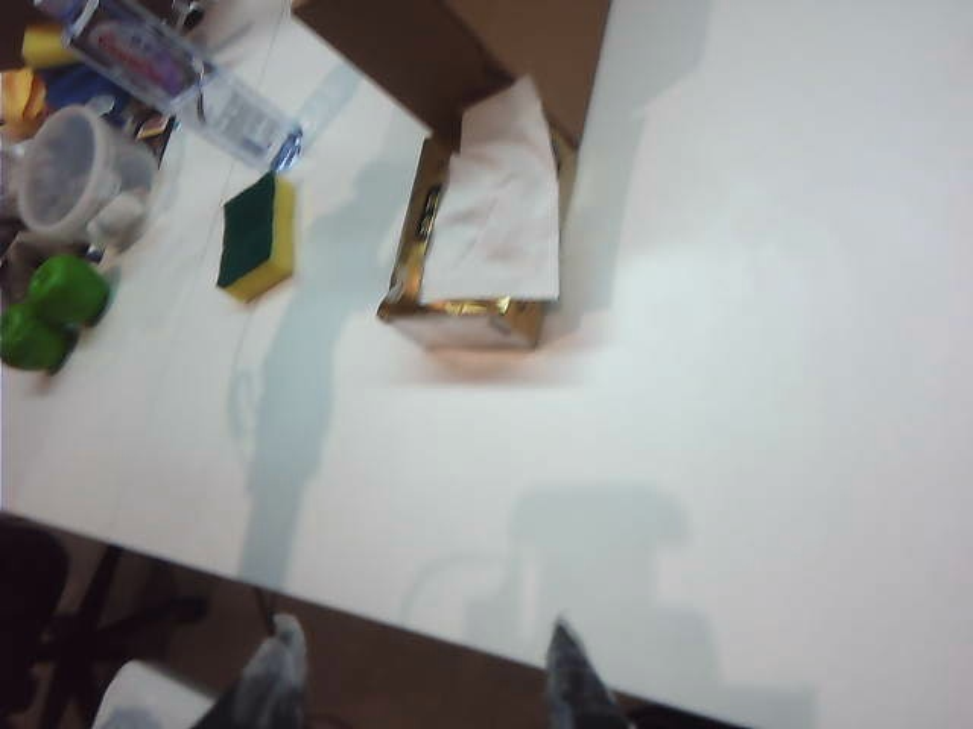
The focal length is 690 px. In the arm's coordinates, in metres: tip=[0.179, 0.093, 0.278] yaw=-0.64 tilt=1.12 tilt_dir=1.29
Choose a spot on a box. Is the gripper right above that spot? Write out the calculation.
Box: at (441, 53)
Where the gripper would land: (841, 686)
Offset right in the image: about -0.130 m
Offset up in the image: about 0.328 m
Image right, in the arm's axes = (cos(yaw), sin(yaw)) = (cos(-0.64), sin(-0.64)) = (0.802, -0.597)
Image up, in the arm's axes = (-sin(yaw), cos(yaw)) = (0.597, 0.802)
Move = offset right * image right + offset up * image up = -0.130 * (0.802, -0.597) + 0.328 * (0.597, 0.802) = (0.092, 0.341) m
New position = tip + move = (0.179, 0.093) + (0.092, 0.341) = (0.271, 0.434) m
Length of the move = sqrt(0.092^2 + 0.341^2) = 0.353 m
Lined up (within 0.02 m)? 0.353 >= 0.02, so no
